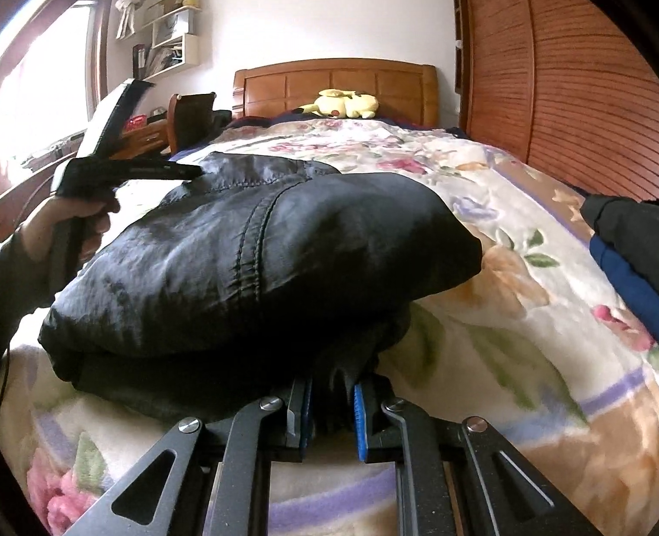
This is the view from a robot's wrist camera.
Prompt: Give me the range from the camera to the floral bedspread at (529, 345). Reply in plain English.
Response: Measured from the camera, the floral bedspread at (529, 345) is 14.7cm away.

Prompt: Please compute the straight-line distance between the surface at (358, 238) and the floral bedspread at (529, 345). Reply in plain English.
Response: The vector from the surface at (358, 238) to the floral bedspread at (529, 345) has a length of 15.9cm.

Prompt: Check if the surface at (508, 92) is closer to camera than the surface at (450, 86). Return a boolean.
Response: True

Prompt: Which object has the greater depth, the surface at (539, 189) or the surface at (358, 238)? Reply in plain English.
Response: Comparing how far the surface at (539, 189) and the surface at (358, 238) are from the camera, the farther is the surface at (539, 189).

